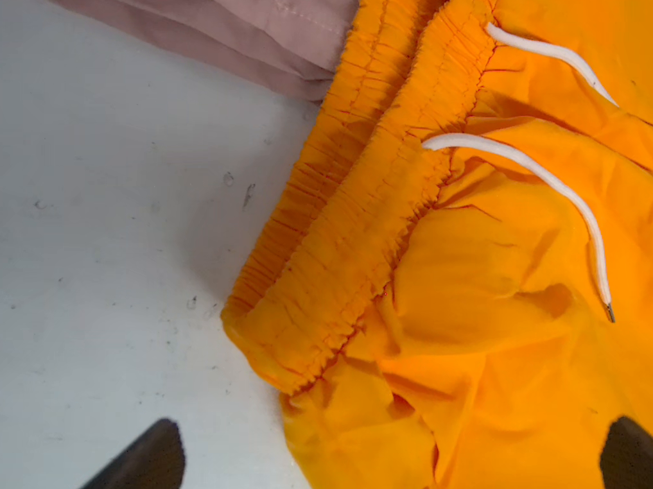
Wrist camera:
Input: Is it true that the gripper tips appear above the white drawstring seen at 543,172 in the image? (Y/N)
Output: N
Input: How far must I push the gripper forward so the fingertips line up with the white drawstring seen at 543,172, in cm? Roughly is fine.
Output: 13 centimetres
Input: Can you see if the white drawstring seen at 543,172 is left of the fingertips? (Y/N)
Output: N
